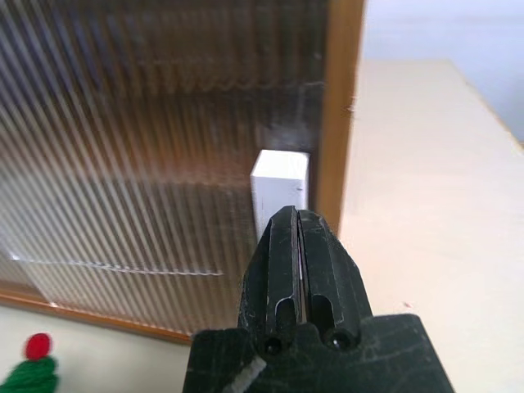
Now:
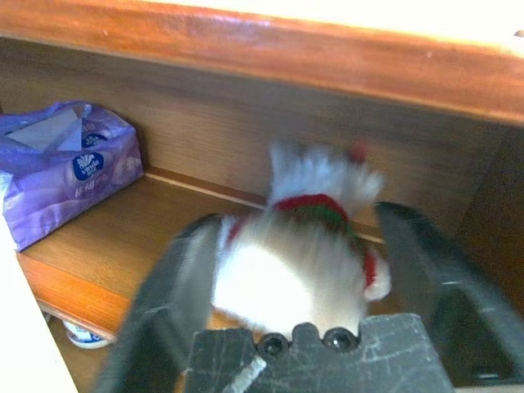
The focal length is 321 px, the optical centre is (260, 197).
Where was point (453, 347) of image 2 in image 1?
on the gripper
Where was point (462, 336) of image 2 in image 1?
on the gripper
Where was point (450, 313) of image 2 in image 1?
on the gripper
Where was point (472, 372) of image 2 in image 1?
on the gripper
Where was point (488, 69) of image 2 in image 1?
out of view
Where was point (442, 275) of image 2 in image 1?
on the gripper
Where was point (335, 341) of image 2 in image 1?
on the gripper
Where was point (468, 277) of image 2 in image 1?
on the gripper
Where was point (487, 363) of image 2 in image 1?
on the gripper
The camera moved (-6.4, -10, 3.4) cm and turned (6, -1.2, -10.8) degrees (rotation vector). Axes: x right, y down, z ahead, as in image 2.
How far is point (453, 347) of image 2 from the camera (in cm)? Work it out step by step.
Same point in image 1: it moves with the camera, so can't triangulate
Depth ≈ 7.1 cm
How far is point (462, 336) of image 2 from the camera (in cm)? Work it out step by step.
Same point in image 1: it moves with the camera, so can't triangulate
Depth ≈ 6.8 cm
